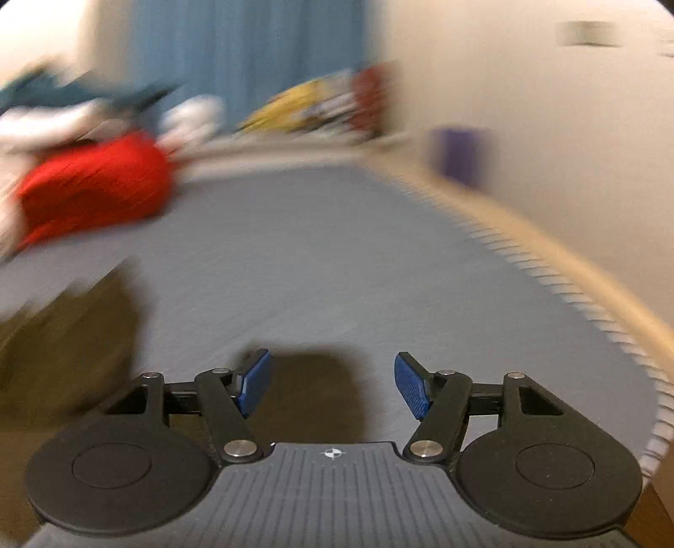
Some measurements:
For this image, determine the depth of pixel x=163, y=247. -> 582 mm
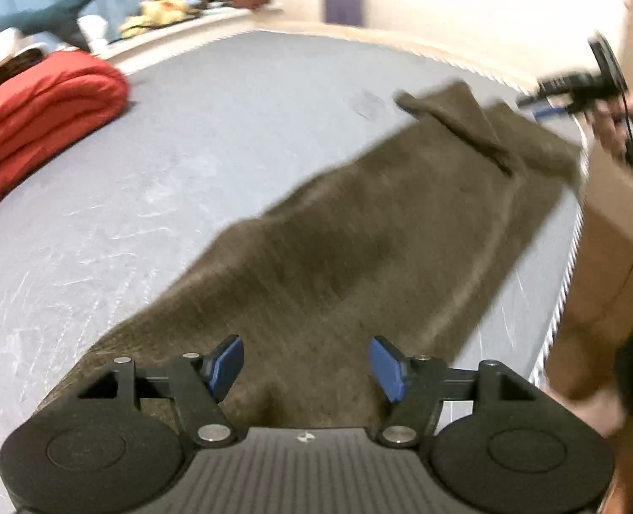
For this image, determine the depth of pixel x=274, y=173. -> 431 mm
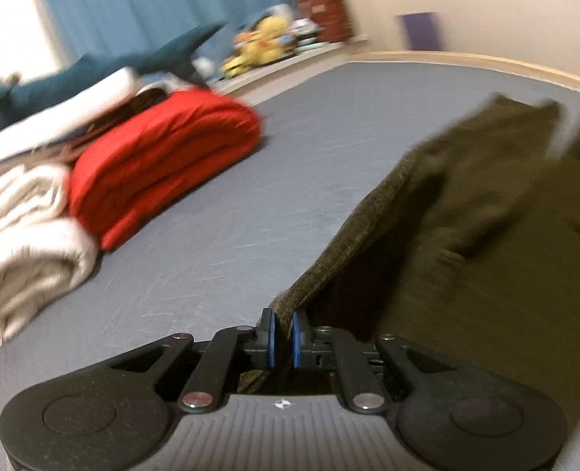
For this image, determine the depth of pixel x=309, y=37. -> 1364 mm
